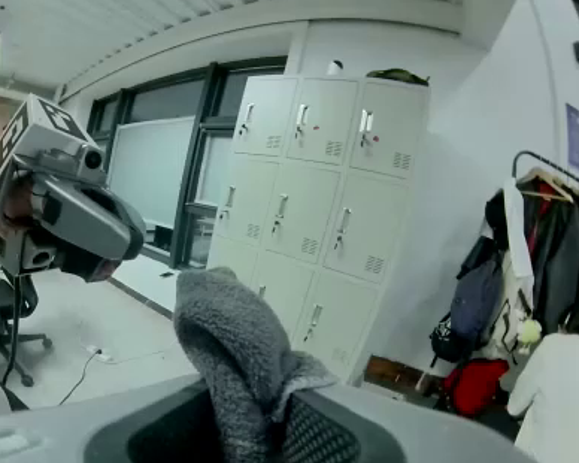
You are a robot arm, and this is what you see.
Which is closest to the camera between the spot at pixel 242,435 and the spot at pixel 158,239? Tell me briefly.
Looks like the spot at pixel 242,435.
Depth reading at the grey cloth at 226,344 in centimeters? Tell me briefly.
The depth is 7.9 cm.
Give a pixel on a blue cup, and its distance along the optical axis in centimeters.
I can't find the blue cup in this picture.
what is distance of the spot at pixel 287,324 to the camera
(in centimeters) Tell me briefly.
Close to 105.3 cm.
